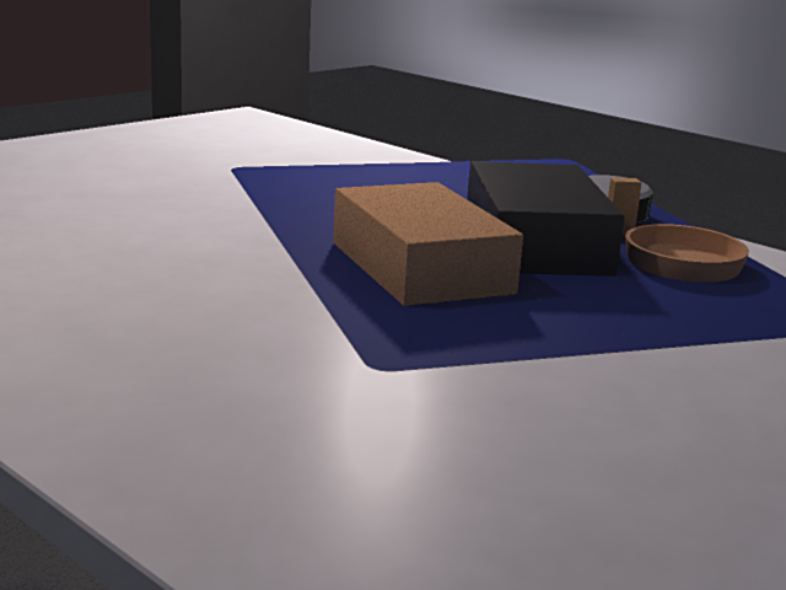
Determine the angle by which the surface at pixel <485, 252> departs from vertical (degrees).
Approx. 0 degrees.
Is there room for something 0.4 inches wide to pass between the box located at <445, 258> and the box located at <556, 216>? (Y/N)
N.
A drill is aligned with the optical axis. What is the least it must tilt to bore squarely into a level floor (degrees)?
Approx. 69 degrees.
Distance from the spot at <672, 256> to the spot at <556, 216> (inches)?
Approx. 6.0 inches.
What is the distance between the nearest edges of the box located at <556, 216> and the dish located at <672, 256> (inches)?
Approx. 0.8 inches.
